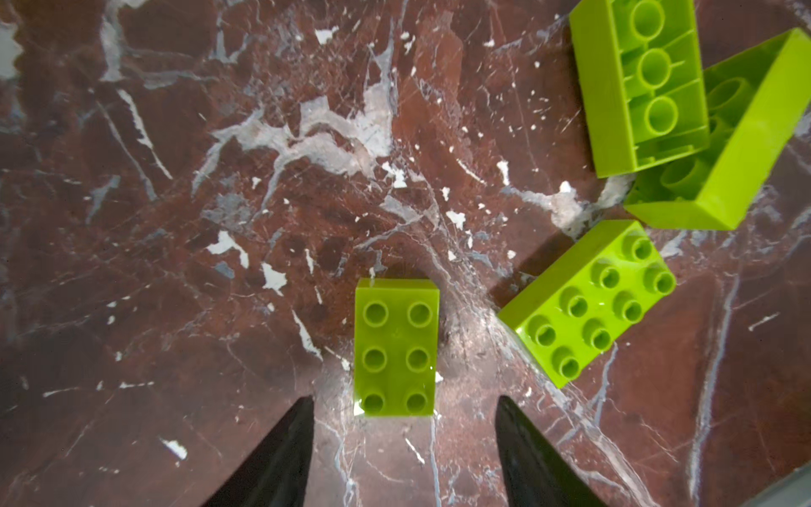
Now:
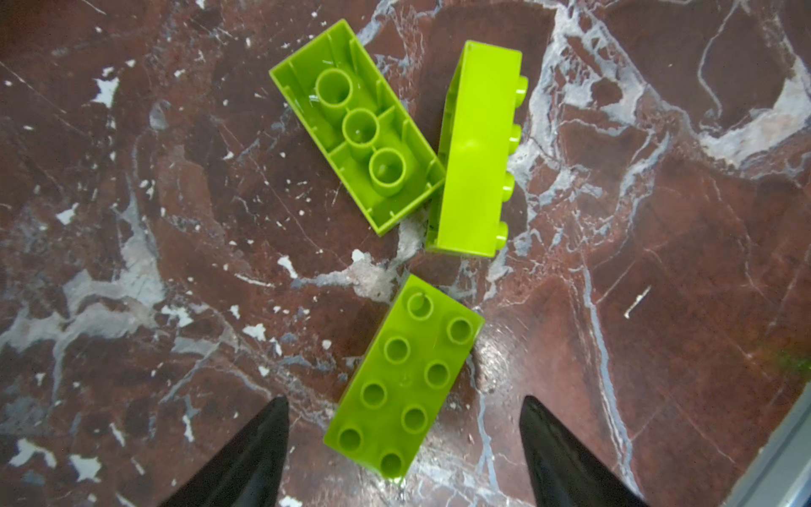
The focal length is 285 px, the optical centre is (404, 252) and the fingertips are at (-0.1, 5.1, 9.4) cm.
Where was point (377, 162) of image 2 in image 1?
[650, 107]
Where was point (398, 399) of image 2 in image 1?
[594, 319]
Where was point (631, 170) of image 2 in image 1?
[808, 210]
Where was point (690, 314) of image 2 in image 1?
[797, 348]
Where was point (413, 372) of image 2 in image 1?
[614, 302]
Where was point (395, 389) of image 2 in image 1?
[594, 310]
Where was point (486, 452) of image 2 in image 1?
[600, 393]
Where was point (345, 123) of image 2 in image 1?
[643, 57]
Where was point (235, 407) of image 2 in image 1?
[416, 277]
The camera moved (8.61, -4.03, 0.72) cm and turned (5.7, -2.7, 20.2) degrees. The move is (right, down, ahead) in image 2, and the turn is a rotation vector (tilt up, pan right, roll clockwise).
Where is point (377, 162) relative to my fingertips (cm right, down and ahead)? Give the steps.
Same point in image 1: (650, 107)
Lens distortion: small
Corrected for the turn = (650, 107) rotated by (-5.7, 2.7, -20.2) degrees = (599, 61)
Disparity in x = 599 - 377 = 222 px
Pixels from centre = 599 - 404 = 195 px
Depth = (focal length * move right - pixels from centre * move ahead) / disparity = (285 * 8.61 - 195 * 0.72) / 222 = (2453.85 - 140.4) / 222 = 2313.45 / 222 = 10.4 cm
Right of the camera ≈ -1.0 cm
Down from the camera ≈ -3.1 cm
Offset = (right, down, depth) - fingertips = (-1.0, -3.1, 10.4) - (-0.1, 5.1, 9.4) = (-0.9, -8.2, 1.0) cm
Would closing now pinch that exact spot? no
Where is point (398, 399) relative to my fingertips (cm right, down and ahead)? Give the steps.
Same point in image 1: (594, 319)
Lens distortion: small
Corrected for the turn = (594, 319) rotated by (-5.7, 2.7, -20.2) degrees = (635, 275)
Disparity in x = 635 - 398 = 237 px
Pixels from centre = 635 - 404 = 231 px
Depth = (focal length * move right - pixels from centre * move ahead) / disparity = (285 * 8.61 - 231 * 0.72) / 237 = (2453.85 - 166.32) / 237 = 2287.53 / 237 = 9.7 cm
Right of the camera ≈ -0.2 cm
Down from the camera ≈ 4.7 cm
Offset = (right, down, depth) - fingertips = (-0.2, 4.7, 9.7) - (-0.1, 5.1, 9.4) = (-0.1, -0.4, 0.3) cm
Would closing now pinch that exact spot? yes
